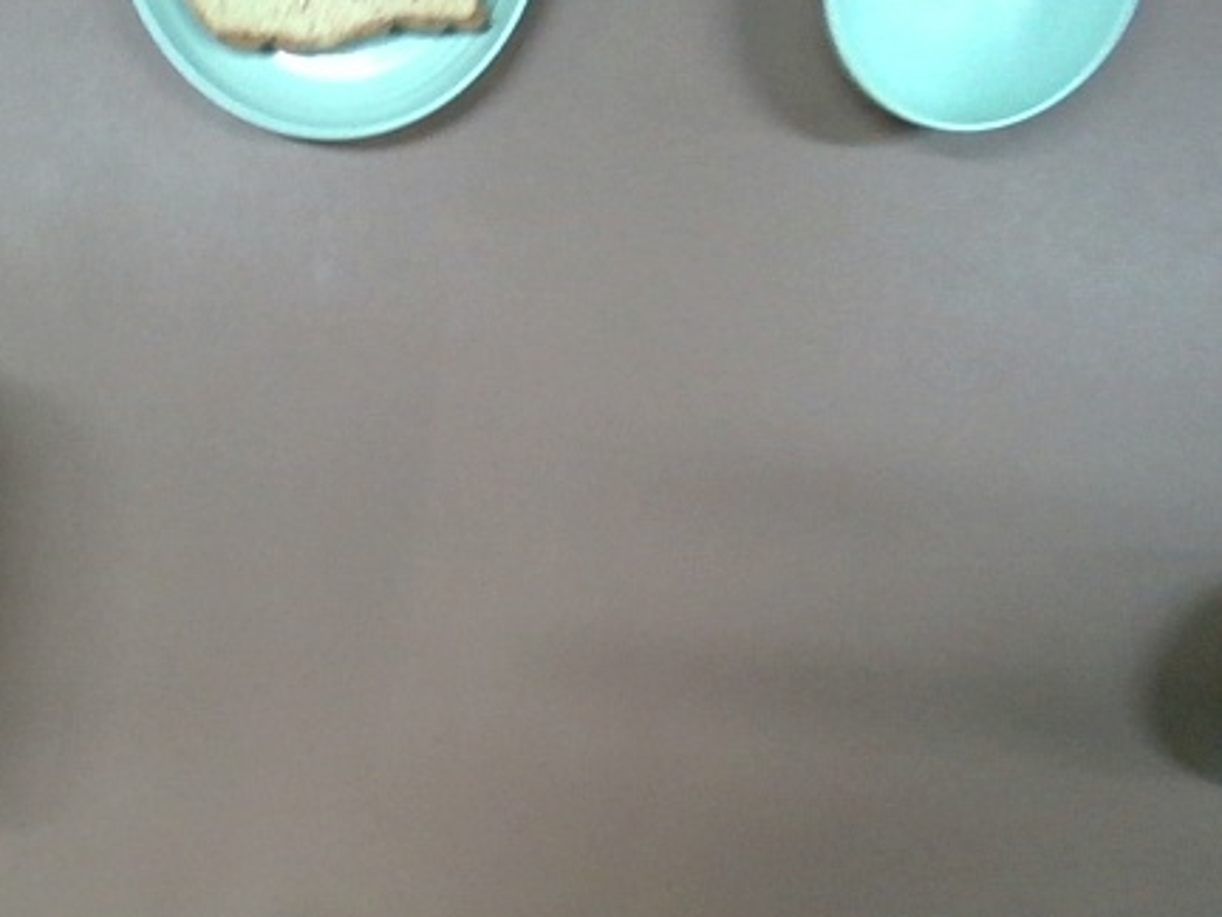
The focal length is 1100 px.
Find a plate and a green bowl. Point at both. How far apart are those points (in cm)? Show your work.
Plate: pixel (363, 89), depth ≈ 52.8 cm
Green bowl: pixel (968, 24), depth ≈ 50.9 cm
Difference across the image ≈ 28.6 cm
Depth difference = 52.8 - 50.9 = 1.9 cm
Straight-line distance = √(difference across the image² + depth difference²) = √(28.6² + 1.9²) = 28.7 cm
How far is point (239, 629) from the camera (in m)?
0.619
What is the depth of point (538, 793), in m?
0.641
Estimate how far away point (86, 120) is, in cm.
54.4
